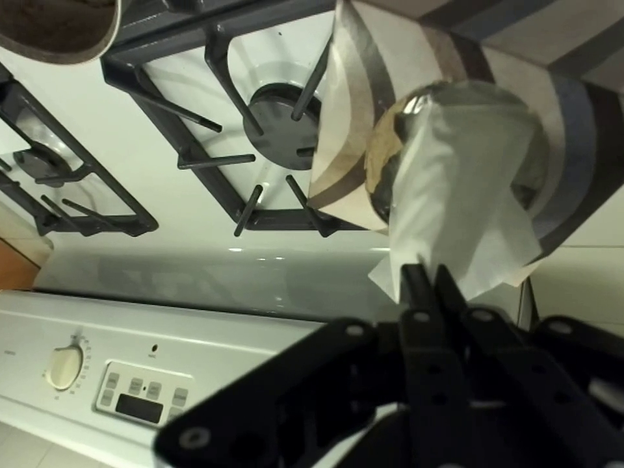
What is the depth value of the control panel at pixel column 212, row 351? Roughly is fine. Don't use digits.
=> Forty-seven centimetres
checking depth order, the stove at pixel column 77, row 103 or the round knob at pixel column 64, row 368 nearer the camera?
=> The stove
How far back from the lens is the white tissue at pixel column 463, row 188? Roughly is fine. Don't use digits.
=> Sixteen centimetres
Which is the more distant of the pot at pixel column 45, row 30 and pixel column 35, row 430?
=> Pixel column 35, row 430
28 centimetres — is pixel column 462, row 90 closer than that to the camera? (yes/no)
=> Yes
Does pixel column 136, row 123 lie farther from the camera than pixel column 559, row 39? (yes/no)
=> Yes
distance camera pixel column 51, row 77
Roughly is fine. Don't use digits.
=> Forty-eight centimetres
